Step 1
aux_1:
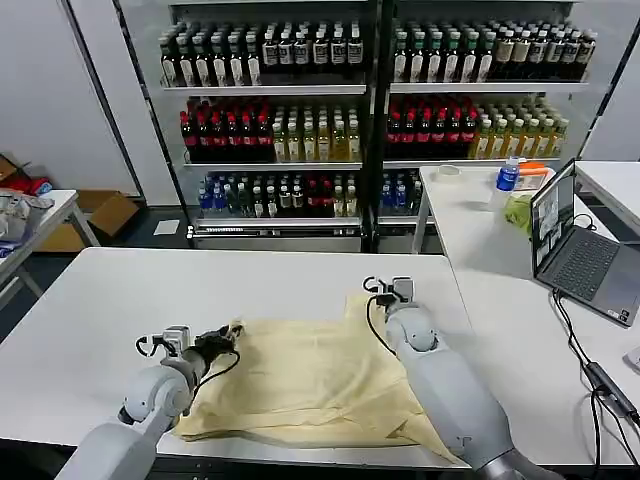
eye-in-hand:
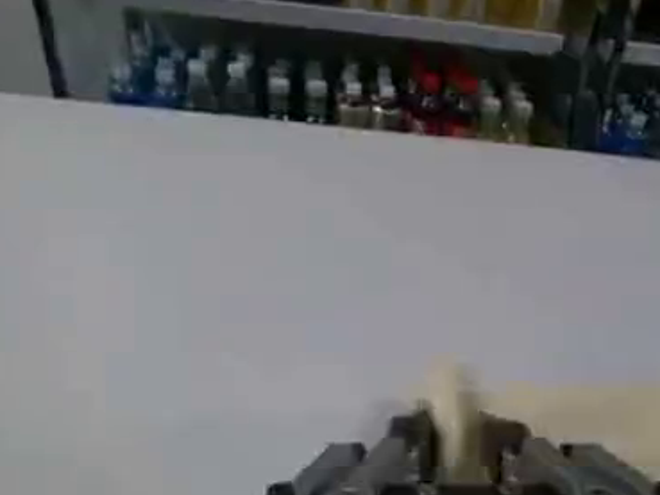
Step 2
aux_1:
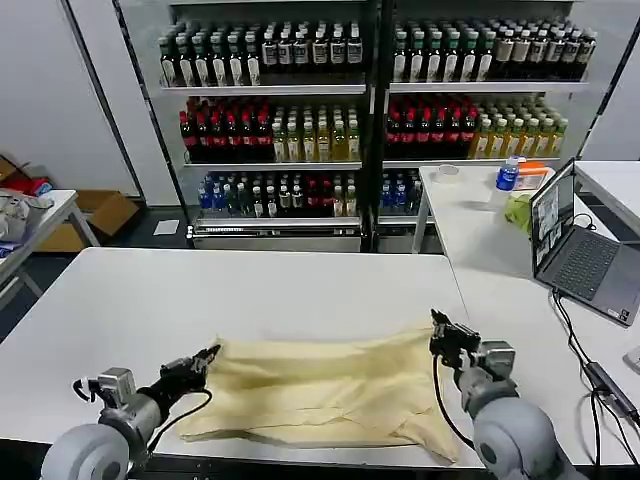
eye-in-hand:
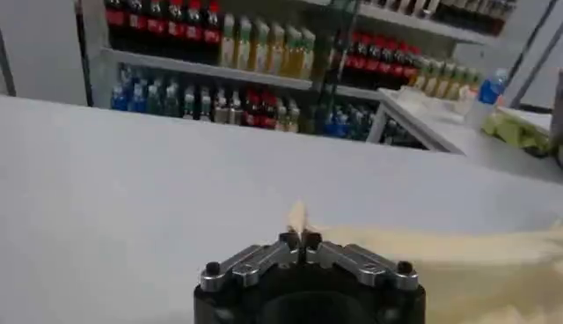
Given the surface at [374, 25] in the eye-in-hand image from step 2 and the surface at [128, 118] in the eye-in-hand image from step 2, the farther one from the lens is the surface at [374, 25] in the eye-in-hand image from step 2.
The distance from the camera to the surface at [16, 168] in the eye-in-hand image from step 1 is 38.3 cm.
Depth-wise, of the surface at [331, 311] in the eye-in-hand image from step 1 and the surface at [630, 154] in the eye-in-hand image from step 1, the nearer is the surface at [331, 311] in the eye-in-hand image from step 1.
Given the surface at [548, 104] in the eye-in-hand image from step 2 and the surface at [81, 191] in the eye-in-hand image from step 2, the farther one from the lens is the surface at [548, 104] in the eye-in-hand image from step 2.
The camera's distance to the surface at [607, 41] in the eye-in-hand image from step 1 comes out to 106.5 cm.
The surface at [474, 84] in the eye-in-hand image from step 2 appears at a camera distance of 158.6 cm.
